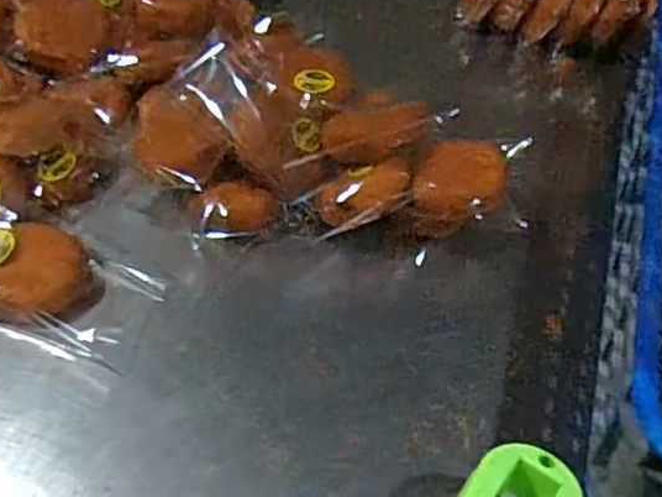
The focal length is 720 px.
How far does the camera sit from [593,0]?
2.941 ft

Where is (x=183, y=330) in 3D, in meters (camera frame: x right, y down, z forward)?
(-0.133, 0.075, 0.661)

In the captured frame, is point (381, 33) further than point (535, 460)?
Yes

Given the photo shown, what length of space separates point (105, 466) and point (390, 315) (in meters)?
0.274

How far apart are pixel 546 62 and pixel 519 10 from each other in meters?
0.073

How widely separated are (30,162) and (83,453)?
0.965 feet

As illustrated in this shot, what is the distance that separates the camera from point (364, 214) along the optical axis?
2.249 feet

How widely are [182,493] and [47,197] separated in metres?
0.325

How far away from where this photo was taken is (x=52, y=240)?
2.239ft

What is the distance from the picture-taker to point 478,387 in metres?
0.608

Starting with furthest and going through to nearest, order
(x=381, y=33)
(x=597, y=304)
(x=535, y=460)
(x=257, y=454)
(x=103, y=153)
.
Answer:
(x=381, y=33) > (x=103, y=153) > (x=597, y=304) > (x=257, y=454) > (x=535, y=460)

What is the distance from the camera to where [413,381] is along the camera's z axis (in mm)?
619

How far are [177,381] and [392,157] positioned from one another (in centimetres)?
28.1

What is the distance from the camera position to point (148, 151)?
2.345ft

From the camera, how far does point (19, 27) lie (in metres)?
0.809

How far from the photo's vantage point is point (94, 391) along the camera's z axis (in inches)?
24.26

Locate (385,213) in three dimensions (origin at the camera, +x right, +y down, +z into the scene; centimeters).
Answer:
(5.2, -3.3, 68.2)

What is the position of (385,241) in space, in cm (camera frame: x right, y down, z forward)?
(5.2, -0.6, 68.3)

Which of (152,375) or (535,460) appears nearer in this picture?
(535,460)

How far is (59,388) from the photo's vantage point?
616mm

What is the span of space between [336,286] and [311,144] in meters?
0.138

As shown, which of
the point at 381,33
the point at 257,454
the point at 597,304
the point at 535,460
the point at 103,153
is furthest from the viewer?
the point at 381,33

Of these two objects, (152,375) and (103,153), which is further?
(103,153)
